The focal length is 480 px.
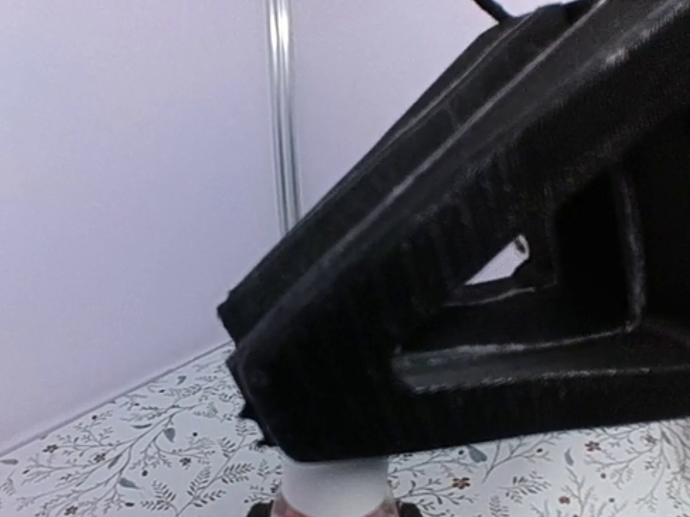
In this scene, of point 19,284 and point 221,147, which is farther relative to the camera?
point 221,147

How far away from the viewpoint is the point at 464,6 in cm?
61.1

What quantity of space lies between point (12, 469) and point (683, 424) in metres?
0.80

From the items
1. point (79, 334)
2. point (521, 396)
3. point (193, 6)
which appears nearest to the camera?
point (521, 396)

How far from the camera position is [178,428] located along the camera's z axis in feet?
1.74

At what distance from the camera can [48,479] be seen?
42.2 cm

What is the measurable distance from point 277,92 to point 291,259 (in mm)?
816

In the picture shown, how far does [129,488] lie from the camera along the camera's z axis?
1.388ft

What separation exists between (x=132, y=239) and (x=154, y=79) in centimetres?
23.0

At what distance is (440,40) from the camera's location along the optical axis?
0.65 meters

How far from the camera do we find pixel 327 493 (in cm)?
6.6

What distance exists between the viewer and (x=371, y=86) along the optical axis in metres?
0.73

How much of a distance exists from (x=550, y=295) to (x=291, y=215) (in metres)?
0.82

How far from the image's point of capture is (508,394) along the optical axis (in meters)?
0.06

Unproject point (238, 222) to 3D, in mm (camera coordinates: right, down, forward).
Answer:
(-178, -61, 792)

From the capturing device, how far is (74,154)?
53.8 cm

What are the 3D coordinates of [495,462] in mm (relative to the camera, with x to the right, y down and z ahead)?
(157, 210, 452)

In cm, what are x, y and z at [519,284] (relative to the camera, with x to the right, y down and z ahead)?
(3.2, 0.5, 8.4)

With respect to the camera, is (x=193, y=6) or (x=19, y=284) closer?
(x=19, y=284)

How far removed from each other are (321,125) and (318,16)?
0.633 feet

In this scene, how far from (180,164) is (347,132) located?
0.907 ft

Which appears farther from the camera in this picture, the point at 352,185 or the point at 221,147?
the point at 221,147

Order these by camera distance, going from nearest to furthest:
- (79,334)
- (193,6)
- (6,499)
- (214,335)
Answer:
(6,499) → (79,334) → (193,6) → (214,335)
